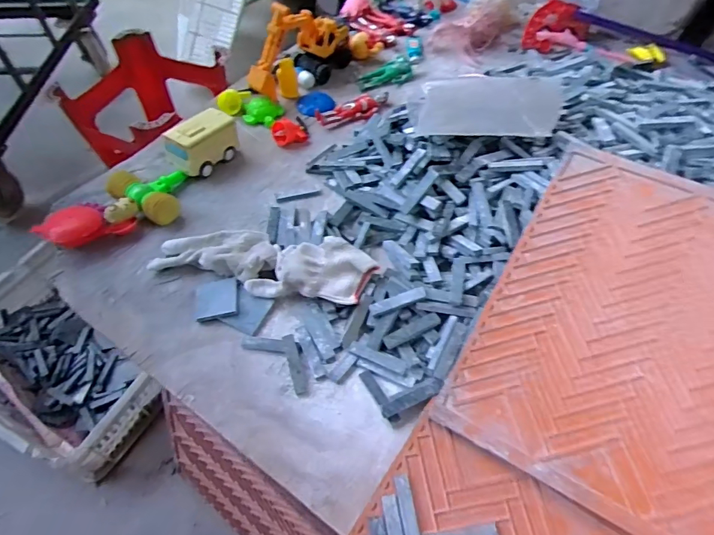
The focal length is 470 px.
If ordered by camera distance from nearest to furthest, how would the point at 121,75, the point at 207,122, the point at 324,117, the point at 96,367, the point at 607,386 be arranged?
the point at 607,386, the point at 207,122, the point at 324,117, the point at 96,367, the point at 121,75

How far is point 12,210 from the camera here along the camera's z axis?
84.3 cm

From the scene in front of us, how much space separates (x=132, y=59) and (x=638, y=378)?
43.60 inches

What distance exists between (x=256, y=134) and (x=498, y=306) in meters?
0.438

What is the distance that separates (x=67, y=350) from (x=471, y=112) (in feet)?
2.506

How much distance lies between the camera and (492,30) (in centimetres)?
83.3

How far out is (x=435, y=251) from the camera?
0.568 metres

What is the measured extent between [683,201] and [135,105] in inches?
41.72

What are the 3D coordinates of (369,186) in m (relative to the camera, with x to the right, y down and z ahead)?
(0.017, -0.112, 0.642)

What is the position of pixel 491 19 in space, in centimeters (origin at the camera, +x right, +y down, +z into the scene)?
(23.9, -44.2, 83.1)

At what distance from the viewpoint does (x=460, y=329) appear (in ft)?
1.651

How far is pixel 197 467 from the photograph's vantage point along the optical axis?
0.747 metres

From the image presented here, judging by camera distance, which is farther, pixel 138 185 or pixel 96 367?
pixel 96 367

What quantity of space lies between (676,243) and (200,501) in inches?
31.09

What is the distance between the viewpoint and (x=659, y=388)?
43.3 cm

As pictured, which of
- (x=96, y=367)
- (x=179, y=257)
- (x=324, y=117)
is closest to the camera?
(x=179, y=257)

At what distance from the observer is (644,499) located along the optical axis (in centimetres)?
39.9

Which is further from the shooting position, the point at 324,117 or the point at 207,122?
the point at 324,117

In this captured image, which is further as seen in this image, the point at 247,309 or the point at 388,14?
the point at 388,14

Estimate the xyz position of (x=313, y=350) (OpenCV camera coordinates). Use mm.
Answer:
(-47, 91, 508)

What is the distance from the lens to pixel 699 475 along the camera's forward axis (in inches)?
15.76

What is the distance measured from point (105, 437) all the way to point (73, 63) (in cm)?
83.3

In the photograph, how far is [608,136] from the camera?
1.949ft
